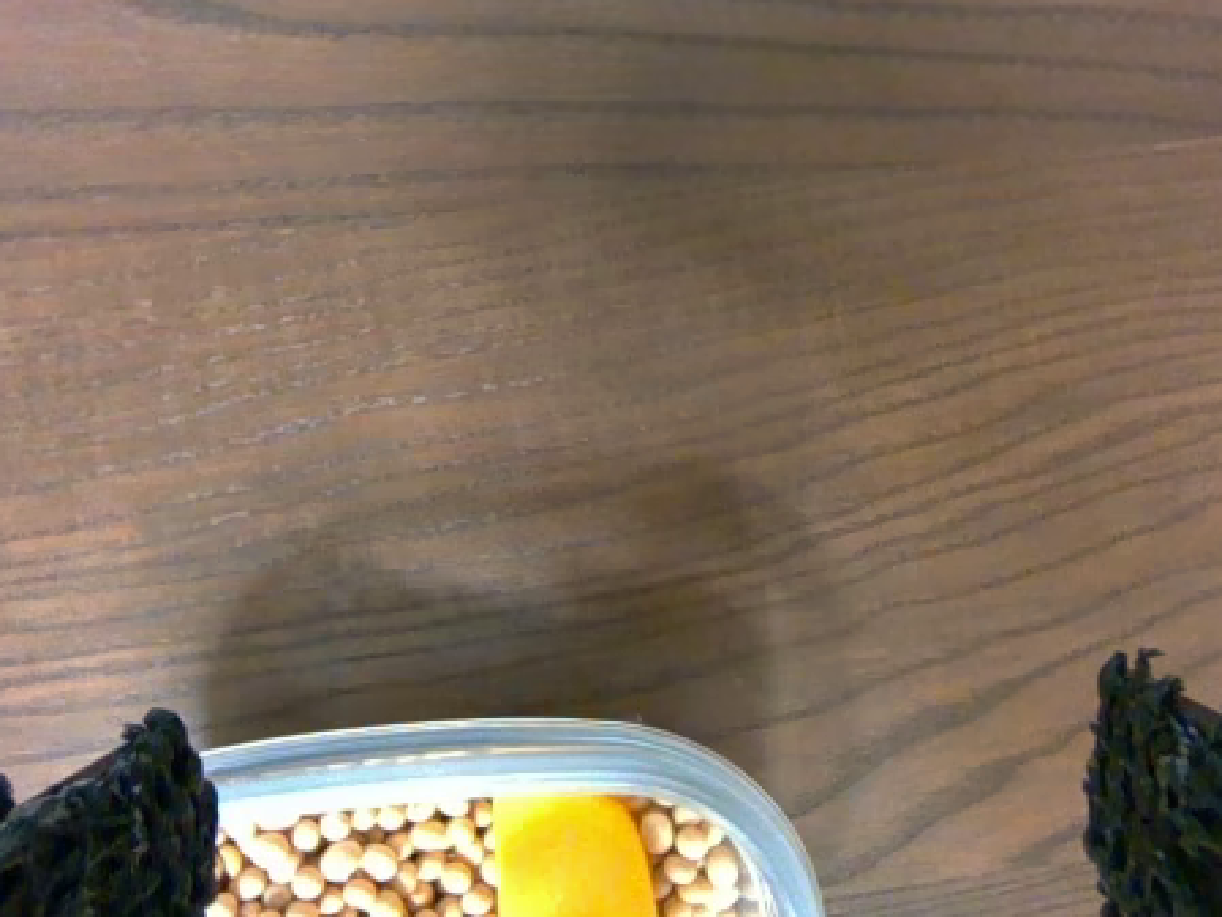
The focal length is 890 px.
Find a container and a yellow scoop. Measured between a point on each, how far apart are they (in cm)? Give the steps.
Container: pixel (477, 757), depth ≈ 16.2 cm
Yellow scoop: pixel (572, 866), depth ≈ 17.0 cm
Difference across the image ≈ 2.9 cm
Depth difference = 17.0 − 16.2 = 0.8 cm
Straight-line distance = √(difference across the image² + depth difference²) = √(2.9² + 0.8²) = 3.0 cm
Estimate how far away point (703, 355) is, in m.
0.24
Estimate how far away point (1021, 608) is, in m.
0.24
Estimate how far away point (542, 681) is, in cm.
23.3
